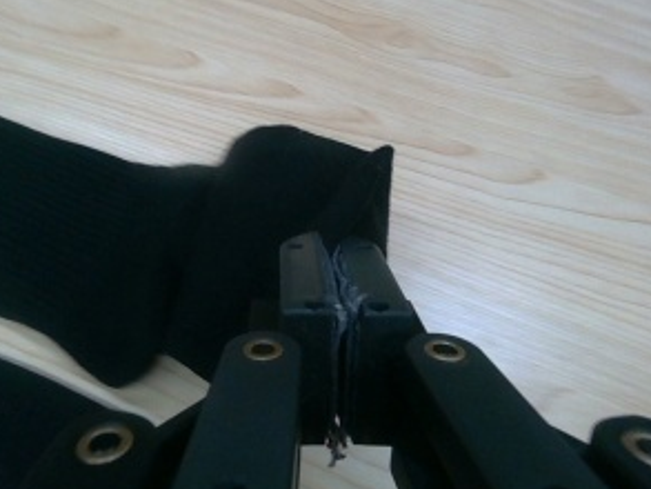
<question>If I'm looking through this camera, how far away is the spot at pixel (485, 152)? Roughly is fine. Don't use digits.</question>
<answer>nine inches</answer>
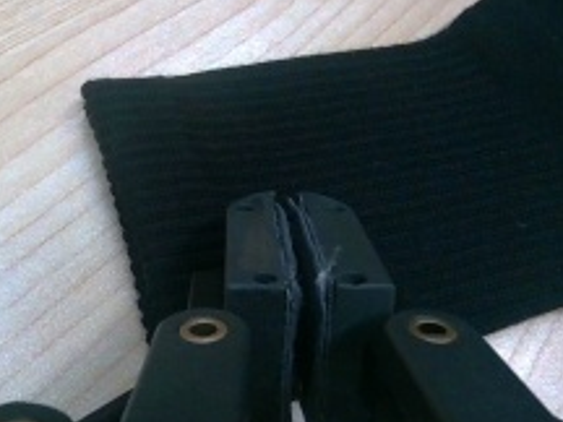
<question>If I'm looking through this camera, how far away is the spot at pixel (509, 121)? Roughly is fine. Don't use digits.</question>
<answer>six inches</answer>
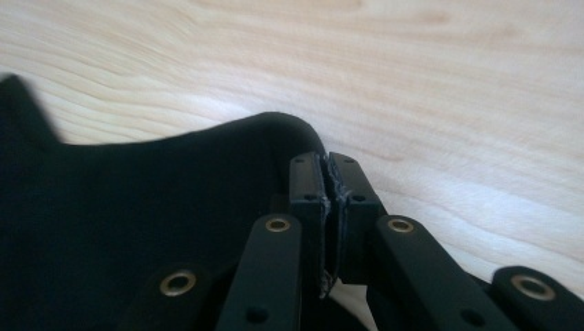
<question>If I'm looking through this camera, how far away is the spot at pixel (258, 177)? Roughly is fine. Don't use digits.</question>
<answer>five inches</answer>
